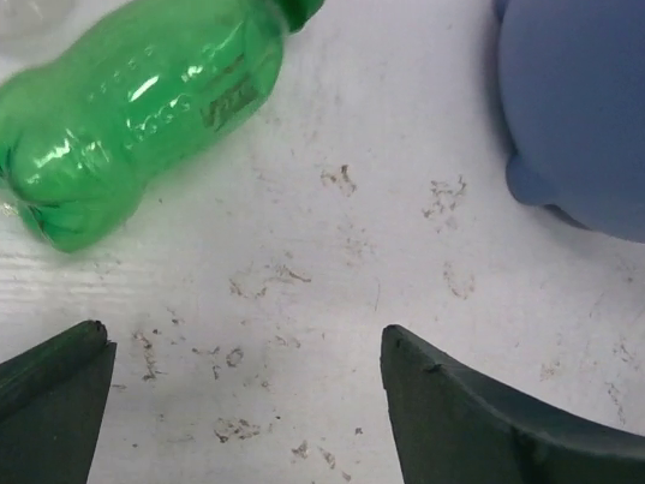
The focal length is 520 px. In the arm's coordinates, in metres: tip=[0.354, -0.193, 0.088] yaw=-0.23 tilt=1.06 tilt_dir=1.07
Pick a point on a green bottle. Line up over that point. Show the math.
Green bottle: at (102, 117)
Where the gripper would land: (165, 331)
Error right in the image ≈ -0.038 m
Error up in the image ≈ 0.068 m
Image right, in the arm's axes = (cos(yaw), sin(yaw)) = (cos(-0.23), sin(-0.23)) = (0.974, -0.228)
Image up, in the arm's axes = (-sin(yaw), cos(yaw)) = (0.228, 0.974)
Move = error right × image right + error up × image up = -0.038 × (0.974, -0.228) + 0.068 × (0.228, 0.974) = (-0.022, 0.075) m
Target = tip + move = (0.354, -0.193) + (-0.022, 0.075) = (0.332, -0.118) m
Distance to move = √((-0.022)² + 0.075²) = 0.078 m
Lined up already (within 0.02 m)? 0.078 ≥ 0.02, so no
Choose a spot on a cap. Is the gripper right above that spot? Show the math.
Cap: at (296, 9)
Where the gripper would land: (165, 331)
Error right in the image ≈ 0.040 m
Error up in the image ≈ 0.136 m
Image right, in the arm's axes = (cos(yaw), sin(yaw)) = (cos(-0.23), sin(-0.23)) = (0.974, -0.228)
Image up, in the arm's axes = (-sin(yaw), cos(yaw)) = (0.228, 0.974)
Move = error right × image right + error up × image up = 0.040 × (0.974, -0.228) + 0.136 × (0.228, 0.974) = (0.070, 0.123) m
Target = tip + move = (0.354, -0.193) + (0.070, 0.123) = (0.424, -0.070) m
Distance to move = √(0.070² + 0.123²) = 0.142 m
Lined up (within 0.02 m)? 0.142 ≥ 0.02, so no
